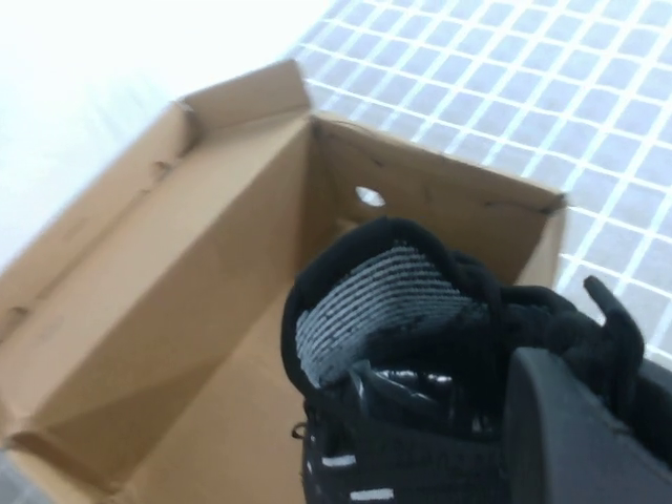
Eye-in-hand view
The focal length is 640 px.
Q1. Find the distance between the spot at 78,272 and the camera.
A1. Approximately 58 cm.

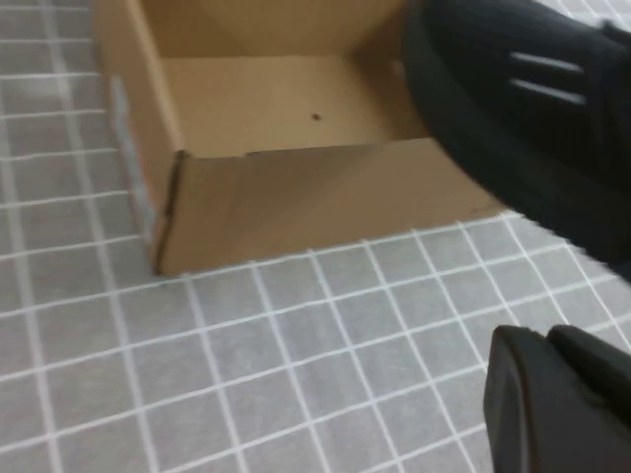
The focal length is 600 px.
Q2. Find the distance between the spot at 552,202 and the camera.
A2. Approximately 20 cm.

